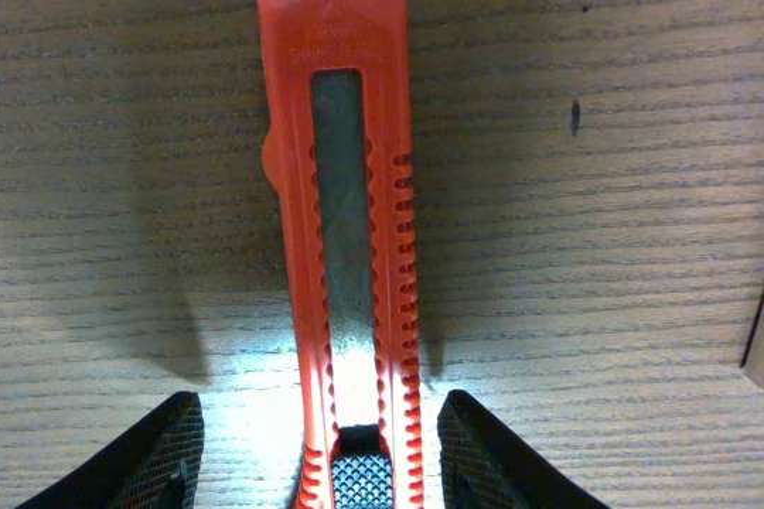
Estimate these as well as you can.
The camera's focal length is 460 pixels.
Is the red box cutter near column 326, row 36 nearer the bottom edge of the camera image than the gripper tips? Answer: No.
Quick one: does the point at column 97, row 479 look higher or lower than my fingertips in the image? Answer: Lower.
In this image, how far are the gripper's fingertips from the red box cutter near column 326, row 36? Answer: About 7.2 cm.
